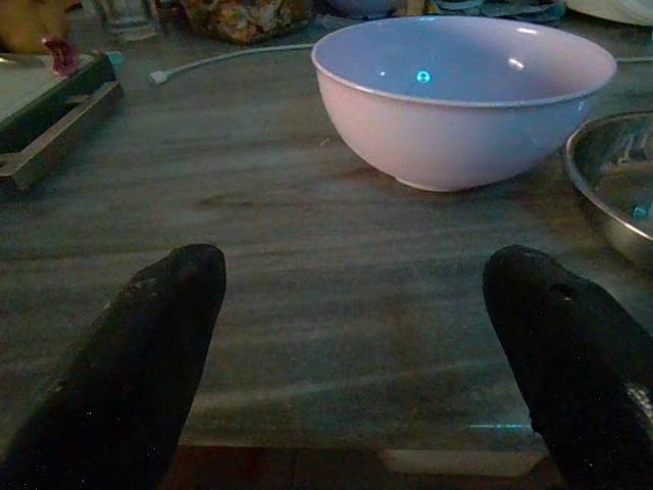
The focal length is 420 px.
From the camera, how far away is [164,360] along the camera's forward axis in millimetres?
68

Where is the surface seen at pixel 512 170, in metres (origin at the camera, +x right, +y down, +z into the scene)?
(0.080, -0.034, 0.182)

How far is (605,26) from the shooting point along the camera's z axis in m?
0.45

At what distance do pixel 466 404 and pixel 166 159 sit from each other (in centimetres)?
20.9

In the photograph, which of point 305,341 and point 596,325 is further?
point 305,341

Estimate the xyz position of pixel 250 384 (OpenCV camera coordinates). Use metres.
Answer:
(-0.027, 0.045, 0.136)

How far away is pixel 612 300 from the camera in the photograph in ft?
0.23

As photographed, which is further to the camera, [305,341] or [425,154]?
[425,154]

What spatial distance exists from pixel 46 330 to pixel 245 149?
144 millimetres

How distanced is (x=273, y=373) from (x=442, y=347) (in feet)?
0.19

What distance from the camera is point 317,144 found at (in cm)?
25.3

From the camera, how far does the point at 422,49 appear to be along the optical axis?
0.25 meters

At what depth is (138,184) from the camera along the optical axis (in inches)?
8.91

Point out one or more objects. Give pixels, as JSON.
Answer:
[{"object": "lilac bowl", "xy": [463, 96]}]

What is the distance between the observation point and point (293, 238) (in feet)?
0.62

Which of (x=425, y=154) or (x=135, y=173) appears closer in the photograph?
(x=425, y=154)

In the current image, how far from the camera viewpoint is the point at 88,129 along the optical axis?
0.27 m

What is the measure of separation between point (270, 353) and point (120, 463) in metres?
0.09
